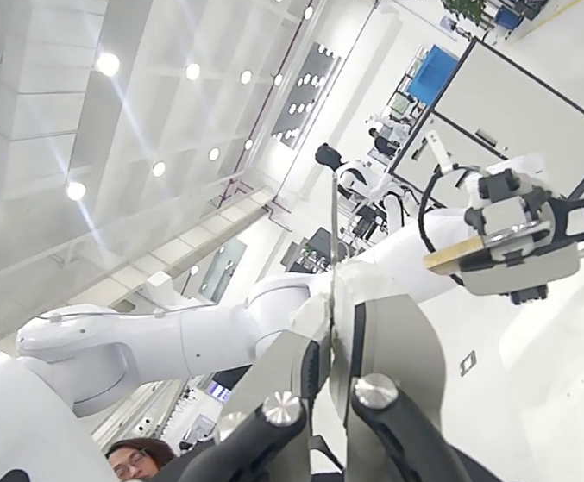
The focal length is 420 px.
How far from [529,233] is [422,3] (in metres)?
6.37

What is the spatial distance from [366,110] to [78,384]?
5.88 meters

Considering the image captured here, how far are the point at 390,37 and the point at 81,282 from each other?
4.99 metres

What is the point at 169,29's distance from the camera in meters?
4.25

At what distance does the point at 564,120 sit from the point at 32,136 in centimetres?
376.7

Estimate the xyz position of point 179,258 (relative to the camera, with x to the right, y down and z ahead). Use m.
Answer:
(-1.460, 0.216, 5.568)

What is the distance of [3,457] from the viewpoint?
0.31 metres

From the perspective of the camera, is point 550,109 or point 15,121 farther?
point 15,121

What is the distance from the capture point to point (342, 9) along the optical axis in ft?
19.17

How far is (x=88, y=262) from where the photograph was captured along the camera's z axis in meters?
4.83

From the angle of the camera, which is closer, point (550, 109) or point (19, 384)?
point (19, 384)

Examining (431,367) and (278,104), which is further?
(278,104)

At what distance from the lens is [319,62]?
19.687 feet

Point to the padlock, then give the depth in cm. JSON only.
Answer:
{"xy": [454, 255], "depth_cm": 22.0}

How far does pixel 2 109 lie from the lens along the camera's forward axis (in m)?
3.23

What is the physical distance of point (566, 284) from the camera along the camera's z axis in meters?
0.52

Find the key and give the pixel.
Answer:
[335, 228]

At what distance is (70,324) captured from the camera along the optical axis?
51.8 centimetres

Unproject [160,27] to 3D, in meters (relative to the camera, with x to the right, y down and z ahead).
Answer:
(-1.227, -2.031, 4.157)
